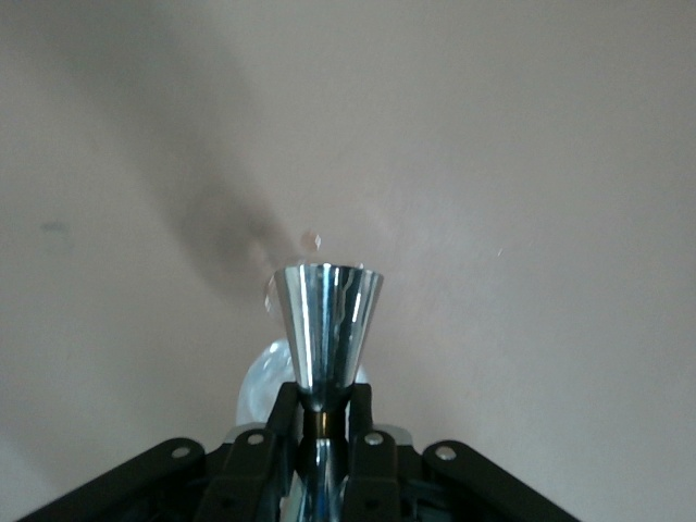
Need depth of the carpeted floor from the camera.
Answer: I'd need a view that shows the carpeted floor, and this one doesn't.
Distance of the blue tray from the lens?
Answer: I don't see any blue tray in this image.
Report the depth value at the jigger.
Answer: The depth is 0.153 m.
